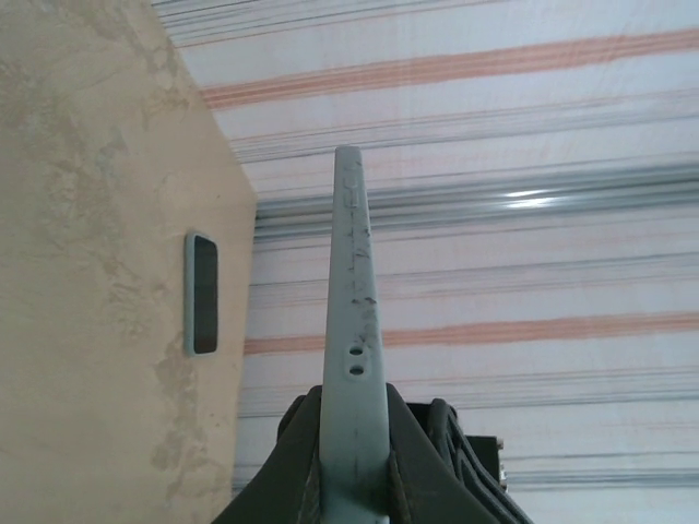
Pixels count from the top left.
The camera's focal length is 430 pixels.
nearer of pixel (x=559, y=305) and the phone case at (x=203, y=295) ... phone case at (x=203, y=295)
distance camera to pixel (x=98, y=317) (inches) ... 14.1
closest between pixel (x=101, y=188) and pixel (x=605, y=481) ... pixel (x=101, y=188)
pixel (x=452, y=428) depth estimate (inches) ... 7.8
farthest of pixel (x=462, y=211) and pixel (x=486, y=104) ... pixel (x=462, y=211)
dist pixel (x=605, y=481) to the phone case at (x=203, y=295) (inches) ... 24.4
